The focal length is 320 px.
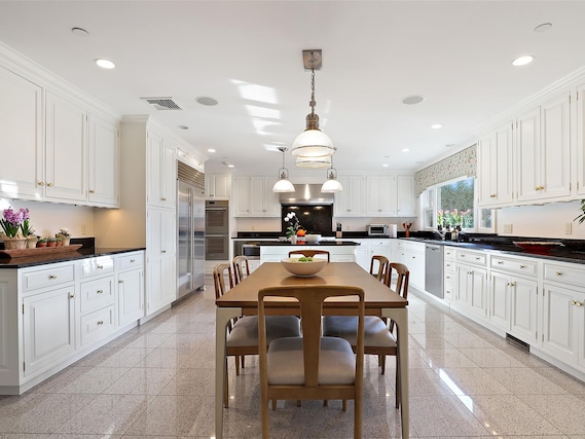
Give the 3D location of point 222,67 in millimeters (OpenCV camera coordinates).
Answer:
(-568, -1248, 2659)

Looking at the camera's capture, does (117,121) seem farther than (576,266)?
Yes

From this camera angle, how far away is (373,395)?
2151 millimetres

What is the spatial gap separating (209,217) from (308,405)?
5741 mm

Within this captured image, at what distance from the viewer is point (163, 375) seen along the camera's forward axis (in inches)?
99.4

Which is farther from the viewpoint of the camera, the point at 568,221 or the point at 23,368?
the point at 568,221

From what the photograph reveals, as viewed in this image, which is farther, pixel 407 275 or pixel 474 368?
pixel 474 368

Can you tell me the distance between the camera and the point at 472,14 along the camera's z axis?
1.94m

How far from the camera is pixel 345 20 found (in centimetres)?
203

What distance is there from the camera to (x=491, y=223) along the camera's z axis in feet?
14.6

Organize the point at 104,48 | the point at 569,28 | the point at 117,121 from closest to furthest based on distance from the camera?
1. the point at 569,28
2. the point at 104,48
3. the point at 117,121

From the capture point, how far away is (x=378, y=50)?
2373 mm

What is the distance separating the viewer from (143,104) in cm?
354

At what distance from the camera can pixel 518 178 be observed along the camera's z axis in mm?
3387

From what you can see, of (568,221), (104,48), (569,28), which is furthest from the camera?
(568,221)

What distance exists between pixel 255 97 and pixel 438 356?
9.83 ft

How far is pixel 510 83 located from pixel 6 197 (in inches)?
170

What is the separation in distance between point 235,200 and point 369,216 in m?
3.16

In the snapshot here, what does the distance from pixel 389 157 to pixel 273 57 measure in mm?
4115

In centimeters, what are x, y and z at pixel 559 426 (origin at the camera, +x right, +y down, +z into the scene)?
(154, 119, 179)

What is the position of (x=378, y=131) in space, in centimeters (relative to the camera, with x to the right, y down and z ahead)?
(120, -122, 438)

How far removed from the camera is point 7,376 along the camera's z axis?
2.24m

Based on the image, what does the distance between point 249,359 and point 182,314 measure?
5.98 feet
